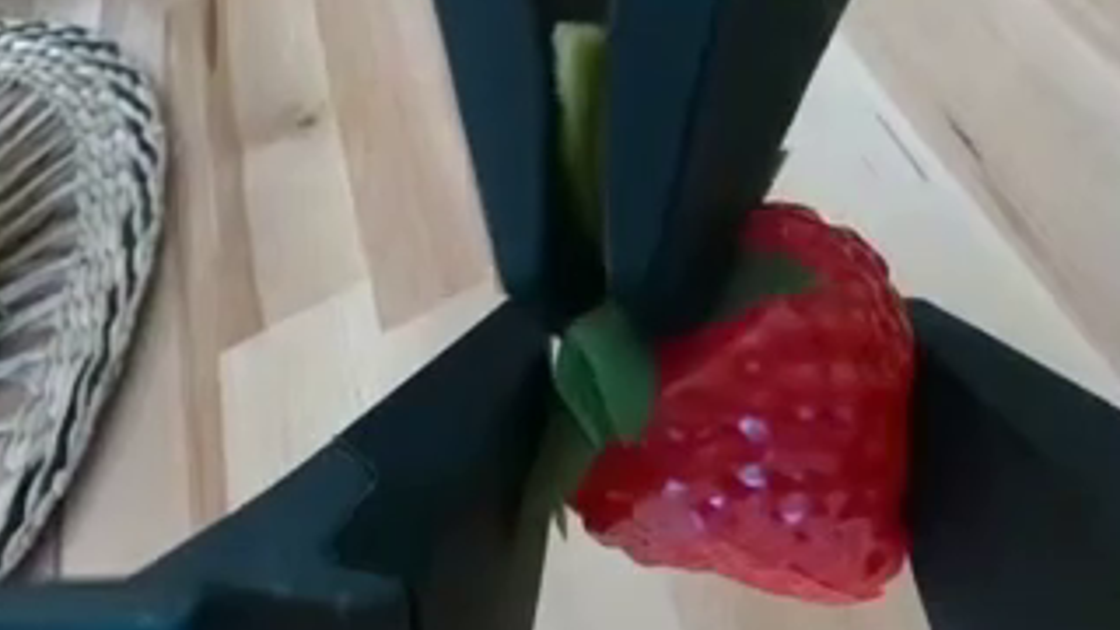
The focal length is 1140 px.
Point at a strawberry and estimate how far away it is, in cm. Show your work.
Location: (754, 428)
Endpoints: (713, 573), (890, 283)
Size in the image = √((890 - 713)² + (573 - 283)²) = 340 px
Actual size ≈ 2.8 cm
Depth = focal length × actual size / size in the image = 1140 × 2.8 / 340 = 9.4 cm
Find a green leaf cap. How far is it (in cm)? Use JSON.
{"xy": [579, 113], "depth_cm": 9.2}
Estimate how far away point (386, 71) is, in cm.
34.5
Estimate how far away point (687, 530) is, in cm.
8.8
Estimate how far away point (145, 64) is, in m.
0.400
